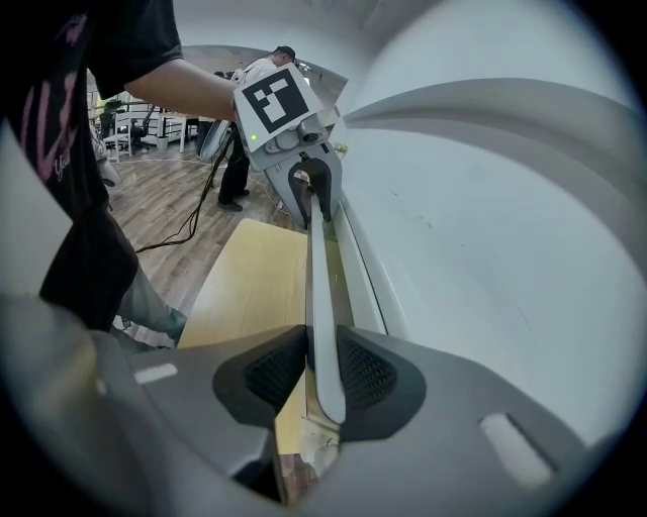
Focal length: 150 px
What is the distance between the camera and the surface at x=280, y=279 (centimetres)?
39.8
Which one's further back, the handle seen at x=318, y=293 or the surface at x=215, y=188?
surface at x=215, y=188
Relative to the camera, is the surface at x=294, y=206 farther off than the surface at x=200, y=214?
no
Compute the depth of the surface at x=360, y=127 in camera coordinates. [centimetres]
151.2
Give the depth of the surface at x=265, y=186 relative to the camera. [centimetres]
235.6
